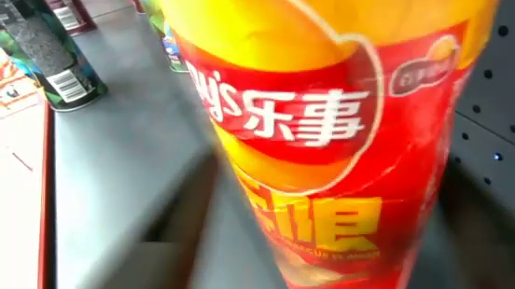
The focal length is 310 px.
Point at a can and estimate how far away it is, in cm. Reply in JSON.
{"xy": [38, 45], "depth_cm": 32.3}
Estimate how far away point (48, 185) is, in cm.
29.4
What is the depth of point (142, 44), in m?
0.49
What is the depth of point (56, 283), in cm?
22.0
